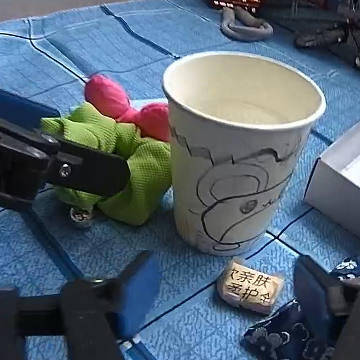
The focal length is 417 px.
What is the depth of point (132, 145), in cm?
24.3
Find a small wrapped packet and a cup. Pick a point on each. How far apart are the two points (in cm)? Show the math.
Small wrapped packet: at (250, 287), depth ≈ 19.8 cm
Cup: at (240, 162), depth ≈ 18.0 cm
Offset across the image ≈ 6.2 cm
Depth offset = 19.8 - 18.0 = 1.8 cm
Straight-line distance = √(offset across the image² + depth offset²) = √(6.2² + 1.8²) = 6.5 cm
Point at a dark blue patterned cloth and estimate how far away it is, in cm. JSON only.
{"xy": [284, 343], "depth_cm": 17.5}
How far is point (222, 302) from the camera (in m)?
0.201
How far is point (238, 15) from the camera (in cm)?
53.6
